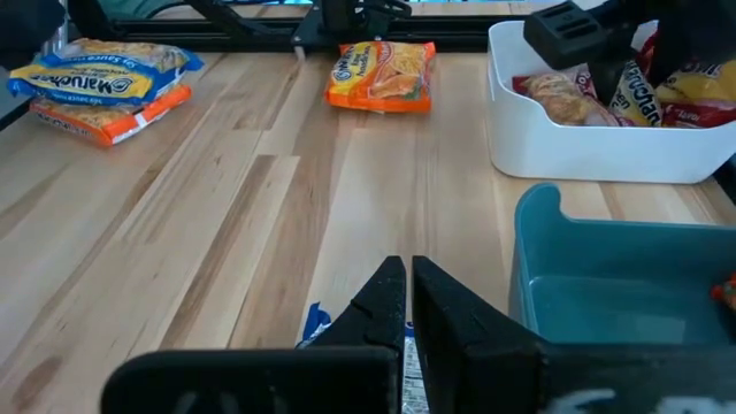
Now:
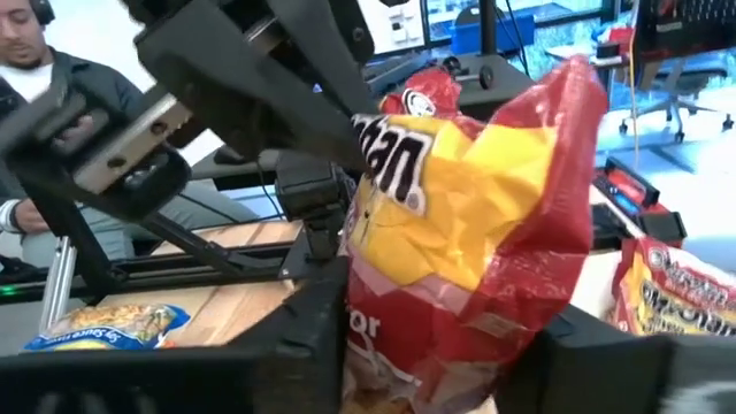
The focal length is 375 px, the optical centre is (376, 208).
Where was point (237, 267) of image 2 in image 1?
[248, 32]
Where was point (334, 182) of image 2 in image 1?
out of view
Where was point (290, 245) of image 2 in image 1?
[299, 20]
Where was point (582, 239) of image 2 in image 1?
moved
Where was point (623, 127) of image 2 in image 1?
out of view
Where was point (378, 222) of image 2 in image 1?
out of view
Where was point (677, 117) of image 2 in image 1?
out of view
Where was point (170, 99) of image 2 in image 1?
out of view
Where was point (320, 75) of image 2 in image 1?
out of view
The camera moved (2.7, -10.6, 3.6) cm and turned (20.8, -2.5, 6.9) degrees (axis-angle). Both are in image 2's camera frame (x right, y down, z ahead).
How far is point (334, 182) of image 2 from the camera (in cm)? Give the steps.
Match in image 1: out of view, so can't triangulate
Estimated depth: about 43.4 cm
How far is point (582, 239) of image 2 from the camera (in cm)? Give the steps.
Match in image 1: it moved, so can't triangulate
Estimated depth: about 6.1 cm
